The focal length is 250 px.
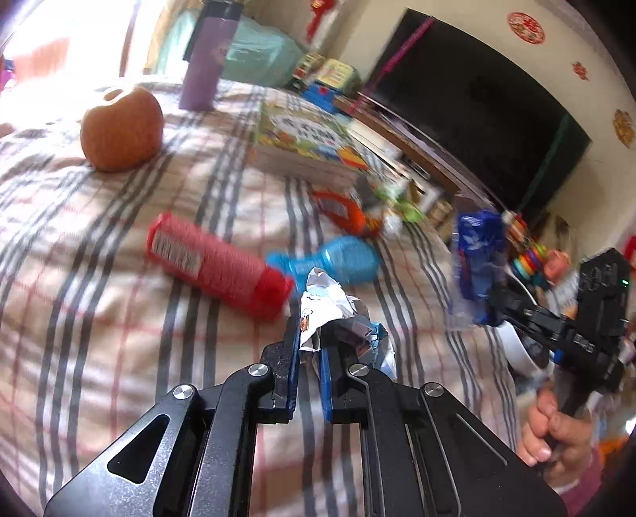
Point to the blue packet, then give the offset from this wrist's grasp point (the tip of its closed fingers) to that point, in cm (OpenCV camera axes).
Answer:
[477, 247], offset (12.5, -4.5, 1.6)

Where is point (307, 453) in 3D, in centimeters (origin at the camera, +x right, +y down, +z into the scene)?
(0.1, 10.2, 10.1)

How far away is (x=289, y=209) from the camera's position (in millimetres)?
225

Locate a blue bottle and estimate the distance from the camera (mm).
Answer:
(338,259), 190 mm

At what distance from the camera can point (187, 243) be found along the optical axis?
4.89 inches

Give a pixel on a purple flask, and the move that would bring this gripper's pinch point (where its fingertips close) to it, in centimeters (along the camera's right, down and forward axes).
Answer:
[203,68], offset (-15.1, -31.9, 12.2)

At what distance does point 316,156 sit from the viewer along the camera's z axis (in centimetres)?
26.3

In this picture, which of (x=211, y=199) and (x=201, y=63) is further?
(x=201, y=63)

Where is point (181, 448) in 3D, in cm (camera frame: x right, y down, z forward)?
(-3.4, 5.0, 4.5)

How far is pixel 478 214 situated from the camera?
145 mm

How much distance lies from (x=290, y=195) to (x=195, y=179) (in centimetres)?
9.6

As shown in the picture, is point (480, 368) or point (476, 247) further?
point (480, 368)

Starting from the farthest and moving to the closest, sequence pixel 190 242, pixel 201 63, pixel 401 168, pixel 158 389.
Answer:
pixel 401 168, pixel 201 63, pixel 190 242, pixel 158 389

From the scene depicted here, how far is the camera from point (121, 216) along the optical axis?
14.4 centimetres

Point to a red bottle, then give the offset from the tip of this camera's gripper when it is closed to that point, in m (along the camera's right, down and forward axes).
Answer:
(215,263), offset (-0.049, -0.034, -0.004)

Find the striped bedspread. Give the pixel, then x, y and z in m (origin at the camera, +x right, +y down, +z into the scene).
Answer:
[119,318], at (-0.105, 0.032, 0.107)

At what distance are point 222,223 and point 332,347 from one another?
0.13m

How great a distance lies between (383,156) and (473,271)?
1.15 m

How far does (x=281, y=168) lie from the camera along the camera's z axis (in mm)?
257

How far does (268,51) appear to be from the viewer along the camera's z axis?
113.9 cm

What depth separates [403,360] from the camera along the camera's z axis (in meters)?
0.16

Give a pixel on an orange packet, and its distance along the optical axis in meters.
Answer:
[342, 211], 0.213 meters

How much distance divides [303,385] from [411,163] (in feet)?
4.29
